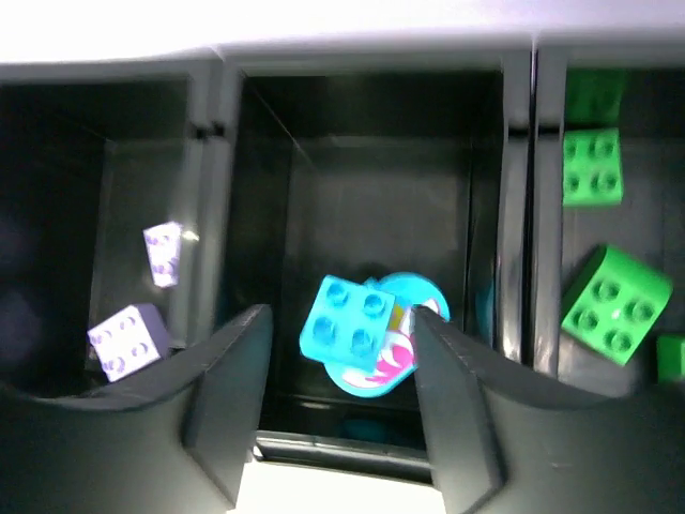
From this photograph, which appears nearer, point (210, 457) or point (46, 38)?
point (210, 457)

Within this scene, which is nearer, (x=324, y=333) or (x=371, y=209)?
(x=324, y=333)

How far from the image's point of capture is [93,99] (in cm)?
19.8

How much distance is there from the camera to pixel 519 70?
0.486 feet

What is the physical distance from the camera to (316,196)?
235 mm

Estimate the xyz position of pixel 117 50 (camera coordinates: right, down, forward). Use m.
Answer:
(-0.144, -0.133, 0.271)

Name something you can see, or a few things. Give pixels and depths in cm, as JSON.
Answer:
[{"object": "teal brick", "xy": [348, 327], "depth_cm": 17.4}, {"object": "tray", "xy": [517, 214], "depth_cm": 14.4}]

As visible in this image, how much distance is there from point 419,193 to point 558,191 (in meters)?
0.090

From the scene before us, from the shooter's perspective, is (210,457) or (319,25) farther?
(319,25)

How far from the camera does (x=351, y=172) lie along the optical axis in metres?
0.233

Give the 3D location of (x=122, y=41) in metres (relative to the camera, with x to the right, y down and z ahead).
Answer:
(-0.140, -0.139, 0.270)

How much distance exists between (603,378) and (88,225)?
0.950ft

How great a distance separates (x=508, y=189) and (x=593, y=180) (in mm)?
76

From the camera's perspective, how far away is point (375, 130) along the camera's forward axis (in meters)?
0.217

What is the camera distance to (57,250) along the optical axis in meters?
0.227

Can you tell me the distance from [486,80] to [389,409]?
0.159 meters

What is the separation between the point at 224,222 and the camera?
163 mm

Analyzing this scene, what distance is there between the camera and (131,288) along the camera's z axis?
249 mm
